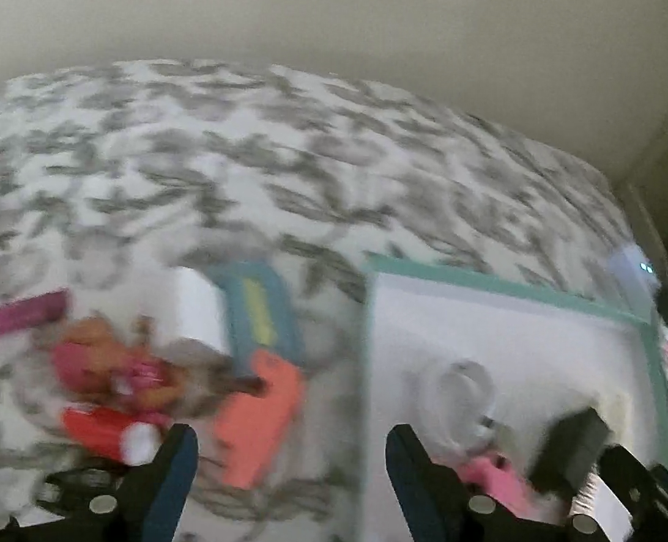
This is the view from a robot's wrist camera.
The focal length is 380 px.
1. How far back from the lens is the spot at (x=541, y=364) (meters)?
About 0.241 meters.
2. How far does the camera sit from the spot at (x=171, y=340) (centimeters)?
The camera is 16.2 centimeters from the spot at (x=171, y=340).
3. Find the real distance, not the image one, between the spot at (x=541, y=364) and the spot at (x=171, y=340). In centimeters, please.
Roughly 24.6 centimeters in a straight line.
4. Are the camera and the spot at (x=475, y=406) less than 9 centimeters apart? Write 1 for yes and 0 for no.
0
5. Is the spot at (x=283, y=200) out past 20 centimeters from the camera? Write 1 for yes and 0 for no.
1
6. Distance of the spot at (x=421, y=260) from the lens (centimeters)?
That's 27.2 centimeters.
